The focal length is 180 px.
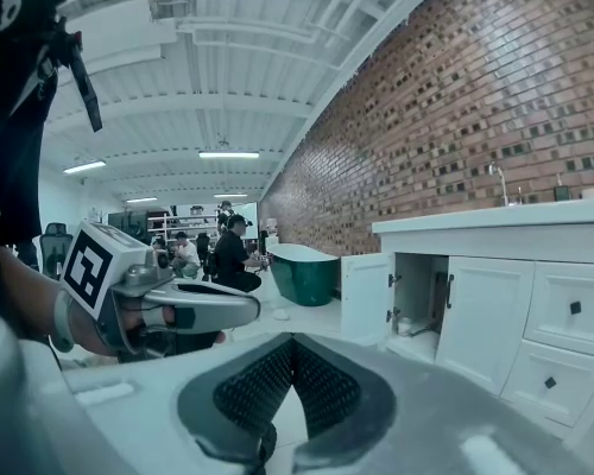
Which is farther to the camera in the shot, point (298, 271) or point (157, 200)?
point (157, 200)

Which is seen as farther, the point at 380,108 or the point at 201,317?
the point at 380,108

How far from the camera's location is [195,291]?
0.182 m

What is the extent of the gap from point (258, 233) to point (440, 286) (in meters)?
3.682

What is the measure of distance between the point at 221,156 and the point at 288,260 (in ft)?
8.258

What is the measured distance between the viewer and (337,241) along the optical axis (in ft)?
6.783

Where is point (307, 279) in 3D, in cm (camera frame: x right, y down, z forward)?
(11.2, 46.3, 194.0)

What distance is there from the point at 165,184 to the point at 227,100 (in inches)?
158.26

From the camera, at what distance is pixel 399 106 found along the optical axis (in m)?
1.111

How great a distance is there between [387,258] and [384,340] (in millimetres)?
441

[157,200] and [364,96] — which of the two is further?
[157,200]

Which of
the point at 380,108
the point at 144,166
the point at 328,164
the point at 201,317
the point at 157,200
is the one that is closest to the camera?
the point at 201,317

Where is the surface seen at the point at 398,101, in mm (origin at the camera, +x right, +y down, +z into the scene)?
(792, -1063, 1111)

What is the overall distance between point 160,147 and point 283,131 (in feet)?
8.774

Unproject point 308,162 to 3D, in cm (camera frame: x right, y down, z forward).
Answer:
(17.8, -117.7, 269.4)

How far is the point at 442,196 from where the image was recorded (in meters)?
0.923

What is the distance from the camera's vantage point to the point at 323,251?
2395mm

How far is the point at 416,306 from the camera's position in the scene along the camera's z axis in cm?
88.9

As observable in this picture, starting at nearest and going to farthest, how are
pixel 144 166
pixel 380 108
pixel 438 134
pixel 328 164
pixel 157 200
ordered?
pixel 438 134
pixel 380 108
pixel 328 164
pixel 144 166
pixel 157 200

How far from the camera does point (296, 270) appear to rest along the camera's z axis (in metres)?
1.962

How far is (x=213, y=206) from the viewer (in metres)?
5.729

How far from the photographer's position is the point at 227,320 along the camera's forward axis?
0.485ft

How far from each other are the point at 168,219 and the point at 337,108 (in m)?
5.850
